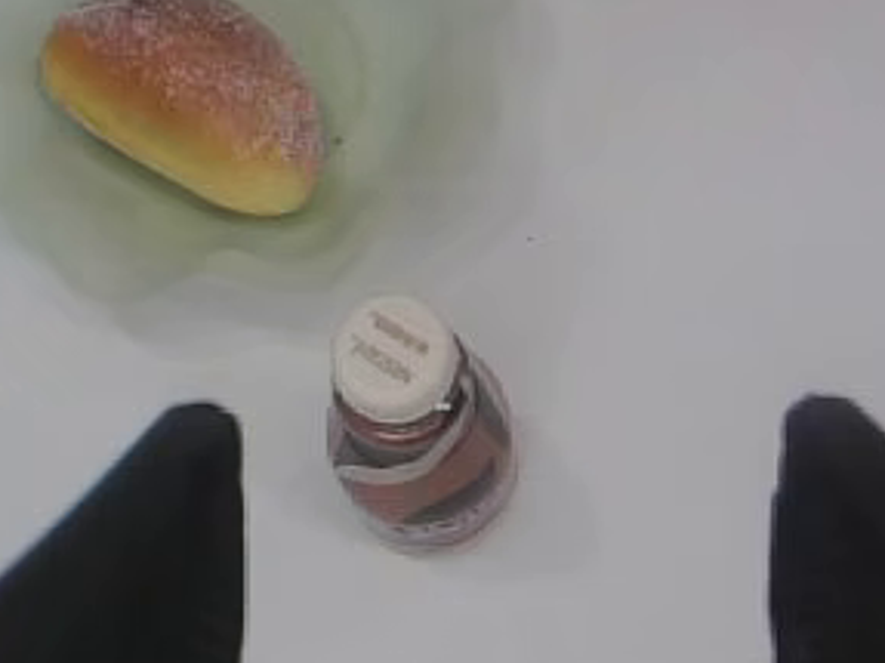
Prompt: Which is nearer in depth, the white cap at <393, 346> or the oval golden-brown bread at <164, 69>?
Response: the white cap

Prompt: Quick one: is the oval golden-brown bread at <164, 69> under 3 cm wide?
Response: no

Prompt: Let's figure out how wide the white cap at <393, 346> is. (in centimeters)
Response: around 3.1 cm

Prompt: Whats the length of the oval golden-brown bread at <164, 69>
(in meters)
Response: around 0.106 m

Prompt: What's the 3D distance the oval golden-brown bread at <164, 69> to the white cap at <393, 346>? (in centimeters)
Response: around 18.9 cm

